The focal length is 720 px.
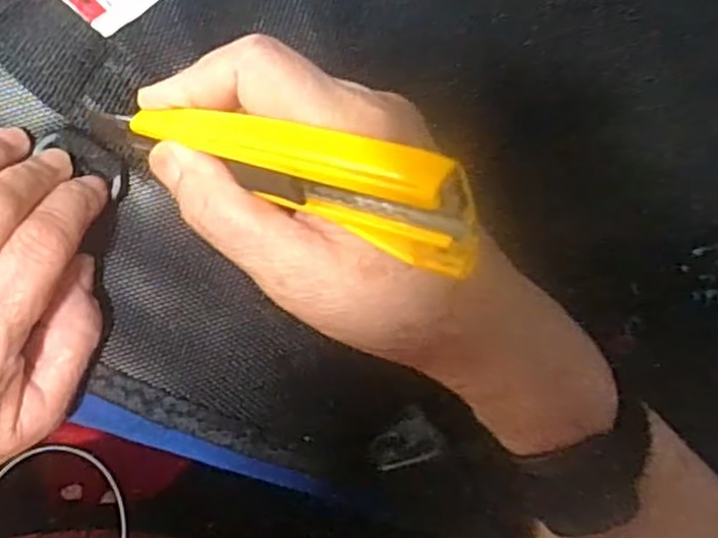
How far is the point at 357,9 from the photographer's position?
319 millimetres

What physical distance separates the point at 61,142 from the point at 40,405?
4.09 inches

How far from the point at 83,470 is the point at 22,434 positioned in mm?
298

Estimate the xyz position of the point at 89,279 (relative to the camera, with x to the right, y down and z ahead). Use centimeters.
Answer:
(-10.8, 0.4, 27.3)

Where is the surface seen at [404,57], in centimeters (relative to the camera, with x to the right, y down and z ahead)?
(1.9, -9.9, 32.9)

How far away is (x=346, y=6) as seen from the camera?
0.317 metres

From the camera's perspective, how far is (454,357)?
0.252 metres

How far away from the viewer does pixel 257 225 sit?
0.742ft

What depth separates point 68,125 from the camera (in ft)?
0.903

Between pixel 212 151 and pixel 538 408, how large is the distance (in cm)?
13.9

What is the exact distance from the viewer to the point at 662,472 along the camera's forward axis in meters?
0.282

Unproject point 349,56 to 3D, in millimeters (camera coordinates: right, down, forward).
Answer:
(-6, -99, 324)

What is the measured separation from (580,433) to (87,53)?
0.760ft

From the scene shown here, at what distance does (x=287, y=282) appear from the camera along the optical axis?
22.8cm

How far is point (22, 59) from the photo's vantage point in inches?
10.55

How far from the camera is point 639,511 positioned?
278mm
